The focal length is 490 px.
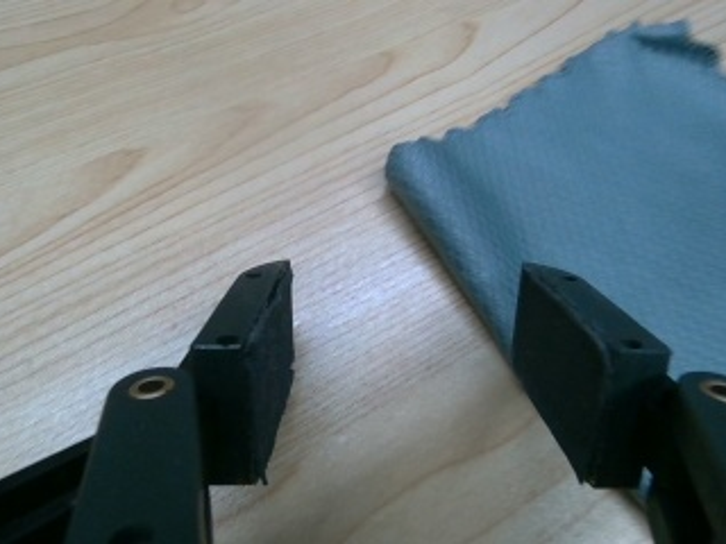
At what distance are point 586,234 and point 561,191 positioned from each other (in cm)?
1.4

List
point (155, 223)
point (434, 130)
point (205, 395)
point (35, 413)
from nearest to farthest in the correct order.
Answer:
point (205, 395) → point (35, 413) → point (155, 223) → point (434, 130)

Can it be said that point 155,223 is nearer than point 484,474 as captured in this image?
No

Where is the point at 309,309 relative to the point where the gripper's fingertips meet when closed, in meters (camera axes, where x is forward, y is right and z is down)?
(0.003, -0.021, 0.002)

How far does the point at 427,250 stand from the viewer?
125mm

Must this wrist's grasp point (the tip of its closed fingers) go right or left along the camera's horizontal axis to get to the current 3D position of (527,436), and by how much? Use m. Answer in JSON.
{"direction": "right", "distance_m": 0.026}

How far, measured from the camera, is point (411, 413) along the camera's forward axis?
0.346 ft

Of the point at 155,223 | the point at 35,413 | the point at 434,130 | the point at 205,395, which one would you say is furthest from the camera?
the point at 434,130

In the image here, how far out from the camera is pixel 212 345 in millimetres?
67

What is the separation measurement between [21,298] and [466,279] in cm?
10.4

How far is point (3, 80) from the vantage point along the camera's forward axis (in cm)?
14.3

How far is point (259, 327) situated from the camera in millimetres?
73

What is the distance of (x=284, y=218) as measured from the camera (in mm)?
127

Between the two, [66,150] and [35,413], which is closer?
[35,413]

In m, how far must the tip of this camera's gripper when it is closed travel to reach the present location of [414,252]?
0.017

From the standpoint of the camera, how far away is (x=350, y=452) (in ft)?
0.331

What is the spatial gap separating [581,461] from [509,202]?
0.248 ft

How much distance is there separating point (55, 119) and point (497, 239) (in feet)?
0.415

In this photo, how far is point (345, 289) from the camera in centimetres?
11.8

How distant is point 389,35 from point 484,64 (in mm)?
33

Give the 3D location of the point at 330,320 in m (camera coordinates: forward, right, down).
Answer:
(0.114, -0.008, 0.011)

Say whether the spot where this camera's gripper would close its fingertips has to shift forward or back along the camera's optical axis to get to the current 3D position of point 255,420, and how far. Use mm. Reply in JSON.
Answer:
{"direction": "back", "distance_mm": 43}

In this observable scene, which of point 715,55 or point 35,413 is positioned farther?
point 715,55

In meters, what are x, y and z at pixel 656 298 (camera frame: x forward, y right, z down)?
(0.122, 0.072, 0.006)

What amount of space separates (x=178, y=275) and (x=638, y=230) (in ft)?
0.390

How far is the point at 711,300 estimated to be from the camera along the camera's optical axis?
12.2cm

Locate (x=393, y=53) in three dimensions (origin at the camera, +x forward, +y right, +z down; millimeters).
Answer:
(159, 10, -71)
